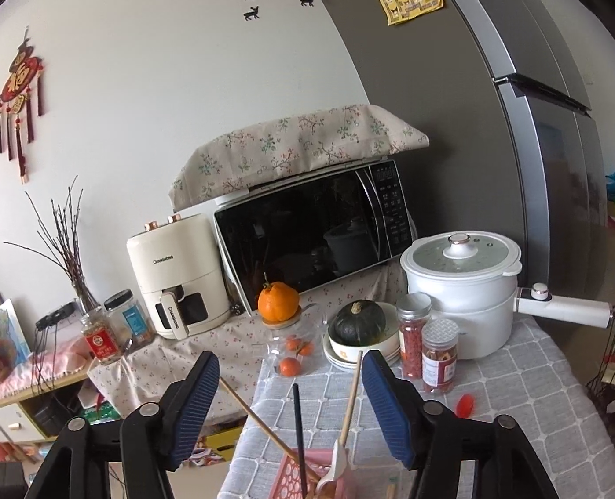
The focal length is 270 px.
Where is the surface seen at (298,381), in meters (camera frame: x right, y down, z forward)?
(-0.016, 0.260, 0.491)

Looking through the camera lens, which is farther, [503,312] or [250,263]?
[250,263]

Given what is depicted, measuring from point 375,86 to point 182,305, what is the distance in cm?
92.6

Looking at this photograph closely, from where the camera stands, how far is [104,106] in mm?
663

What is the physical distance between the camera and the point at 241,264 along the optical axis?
0.568 metres

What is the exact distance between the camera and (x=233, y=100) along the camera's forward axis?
2.607 feet

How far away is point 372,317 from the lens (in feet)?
1.558

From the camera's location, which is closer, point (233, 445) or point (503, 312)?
point (503, 312)

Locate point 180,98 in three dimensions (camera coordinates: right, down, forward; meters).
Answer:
(-0.414, -0.531, 0.743)

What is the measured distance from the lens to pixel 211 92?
770 millimetres

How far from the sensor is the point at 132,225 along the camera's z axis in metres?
0.762

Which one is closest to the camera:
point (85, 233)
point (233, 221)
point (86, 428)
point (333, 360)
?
point (86, 428)

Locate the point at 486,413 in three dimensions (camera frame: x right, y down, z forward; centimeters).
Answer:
(27.5, 23.0, 28.3)

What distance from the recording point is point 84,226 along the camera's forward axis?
0.709 metres

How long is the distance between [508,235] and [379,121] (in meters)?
0.407

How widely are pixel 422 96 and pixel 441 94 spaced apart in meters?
0.076

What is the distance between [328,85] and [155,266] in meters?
0.828

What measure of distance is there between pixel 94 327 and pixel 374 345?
2.266ft

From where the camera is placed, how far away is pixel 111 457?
0.052 m

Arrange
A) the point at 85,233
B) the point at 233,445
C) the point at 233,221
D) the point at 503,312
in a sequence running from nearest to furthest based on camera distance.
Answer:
the point at 503,312, the point at 233,221, the point at 233,445, the point at 85,233

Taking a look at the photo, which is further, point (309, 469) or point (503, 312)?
point (503, 312)

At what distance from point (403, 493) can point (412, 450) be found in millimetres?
305

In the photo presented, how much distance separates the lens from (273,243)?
22.89 inches
